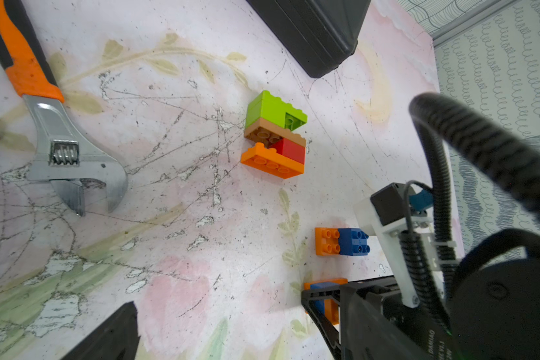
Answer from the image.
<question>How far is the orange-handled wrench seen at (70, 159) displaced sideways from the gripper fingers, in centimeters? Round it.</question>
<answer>12 centimeters to the left.</answer>
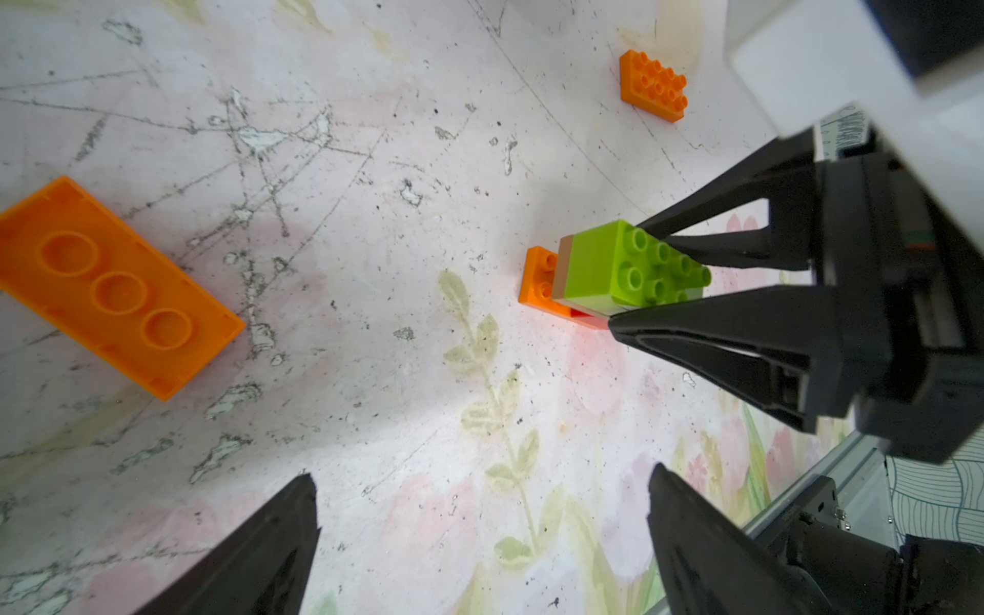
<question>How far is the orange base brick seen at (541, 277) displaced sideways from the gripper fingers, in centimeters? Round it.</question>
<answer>3 centimeters to the right.</answer>
